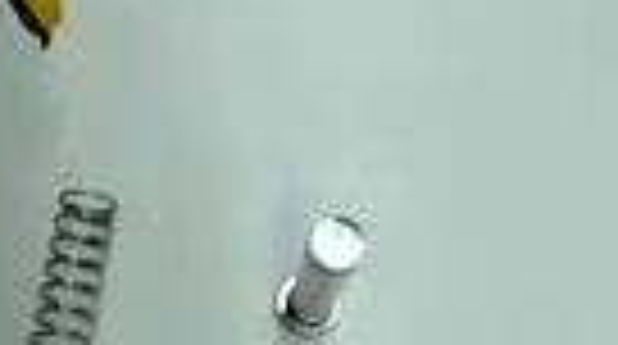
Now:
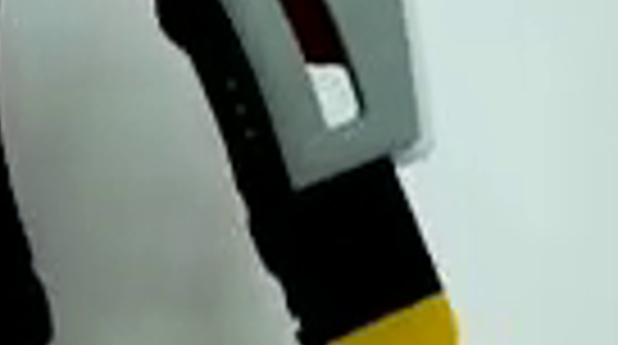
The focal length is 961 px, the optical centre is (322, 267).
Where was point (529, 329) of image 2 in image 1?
out of view
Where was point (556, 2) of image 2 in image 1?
out of view
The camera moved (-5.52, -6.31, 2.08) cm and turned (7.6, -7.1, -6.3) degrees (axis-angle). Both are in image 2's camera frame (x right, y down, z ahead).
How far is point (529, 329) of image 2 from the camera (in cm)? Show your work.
Match in image 1: out of view, so can't triangulate
Depth by eye ≈ 25.9 cm
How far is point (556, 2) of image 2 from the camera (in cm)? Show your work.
Match in image 1: out of view, so can't triangulate
Depth by eye ≈ 30.2 cm
